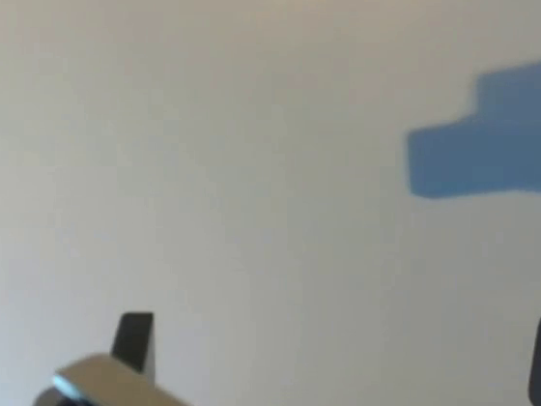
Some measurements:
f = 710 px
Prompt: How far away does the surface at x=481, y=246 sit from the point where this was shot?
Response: 22.2 centimetres.

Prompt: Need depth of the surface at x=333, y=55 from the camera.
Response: 21.4 centimetres.

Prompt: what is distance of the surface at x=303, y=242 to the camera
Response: 25.1 centimetres.

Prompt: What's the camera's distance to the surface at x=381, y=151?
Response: 22.3 centimetres.

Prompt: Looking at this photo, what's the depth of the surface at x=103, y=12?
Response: 24.0 centimetres.

